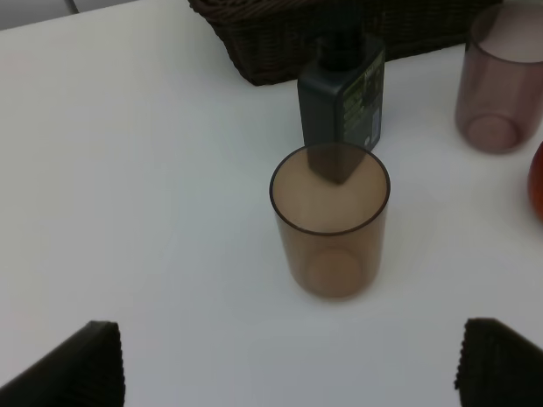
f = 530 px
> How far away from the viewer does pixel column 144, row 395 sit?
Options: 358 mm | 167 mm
358 mm
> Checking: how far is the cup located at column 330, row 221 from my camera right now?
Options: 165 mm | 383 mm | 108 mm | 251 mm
383 mm
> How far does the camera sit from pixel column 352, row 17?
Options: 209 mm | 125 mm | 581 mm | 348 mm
348 mm
